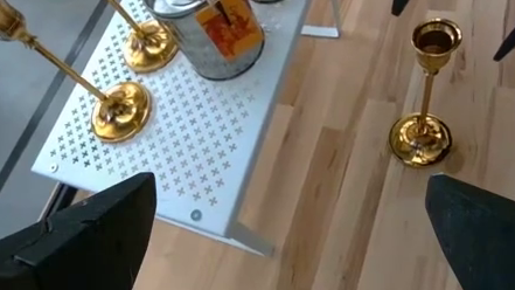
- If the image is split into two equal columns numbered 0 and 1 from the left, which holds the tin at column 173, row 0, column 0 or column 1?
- Column 0
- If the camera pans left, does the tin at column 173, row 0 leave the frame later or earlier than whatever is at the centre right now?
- Later
